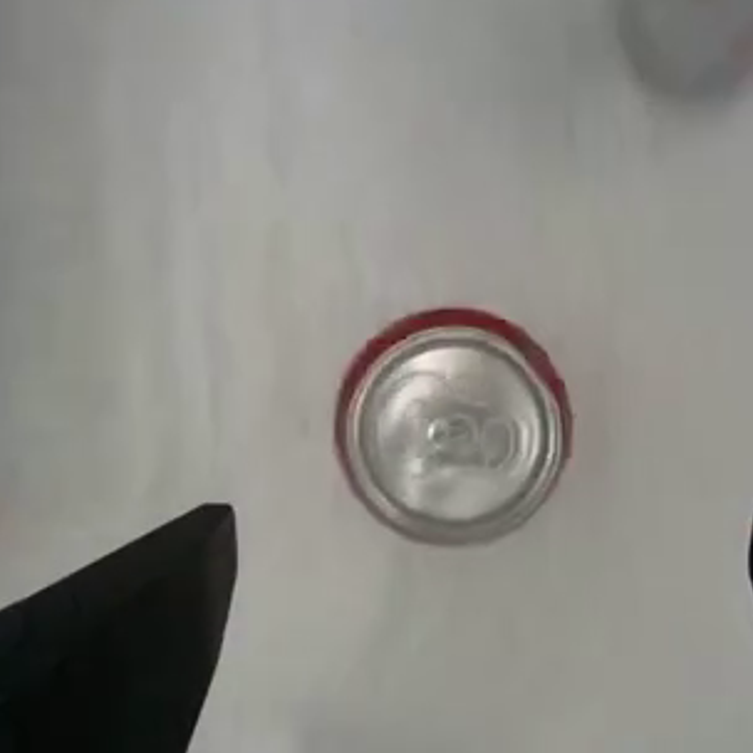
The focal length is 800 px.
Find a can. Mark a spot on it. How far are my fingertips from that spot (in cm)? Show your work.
Where the fingertips would meet: at (487, 536), depth ~ 11.0 cm
Can: at (452, 404), depth ~ 32.6 cm
Forward = object depth - fingertip depth = 32.6 - 11.0 = 21.6 cm
Right of the fingertips ~ 0.6 cm
Down from the fingertips ~ -1.6 cm
Total distance = sqrt(forward**2 + right**2 + down**2) = sqrt(21.6**2 + 0.6**2 + (-1.6)**2) = 21.7 cm
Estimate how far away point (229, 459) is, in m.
0.329
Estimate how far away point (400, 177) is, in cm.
32.6
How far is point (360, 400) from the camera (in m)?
0.327
